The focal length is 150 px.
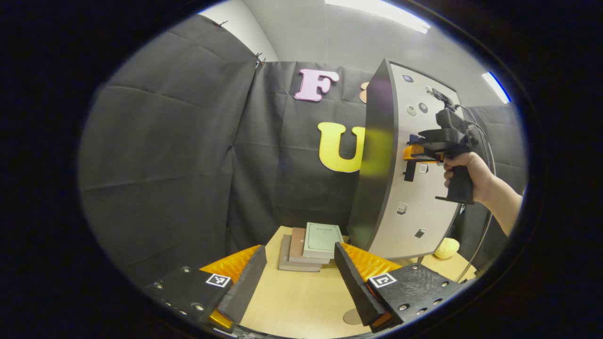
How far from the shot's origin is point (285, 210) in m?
1.001

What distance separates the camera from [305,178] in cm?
97.2

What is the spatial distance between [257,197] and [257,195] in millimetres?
19

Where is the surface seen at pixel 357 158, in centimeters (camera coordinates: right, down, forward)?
(37.2, -9.6, 91.8)

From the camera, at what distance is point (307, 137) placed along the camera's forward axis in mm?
989

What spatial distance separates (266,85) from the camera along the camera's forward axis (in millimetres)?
1016

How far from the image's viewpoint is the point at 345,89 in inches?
38.79

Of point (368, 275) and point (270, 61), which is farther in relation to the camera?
point (270, 61)

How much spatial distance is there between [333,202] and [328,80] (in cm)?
107.1

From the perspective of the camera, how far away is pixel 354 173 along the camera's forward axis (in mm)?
933

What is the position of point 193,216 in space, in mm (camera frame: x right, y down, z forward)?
(-596, 283, 661)

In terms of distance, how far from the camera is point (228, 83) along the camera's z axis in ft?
2.639

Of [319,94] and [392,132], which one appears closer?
[392,132]

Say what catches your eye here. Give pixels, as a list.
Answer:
- round brown coaster (350, 316)
- wooden desk (297, 301)

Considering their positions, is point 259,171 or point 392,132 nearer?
point 392,132

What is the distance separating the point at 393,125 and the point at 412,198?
0.303 meters

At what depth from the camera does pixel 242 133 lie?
100.4 centimetres

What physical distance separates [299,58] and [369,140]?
1.688 m
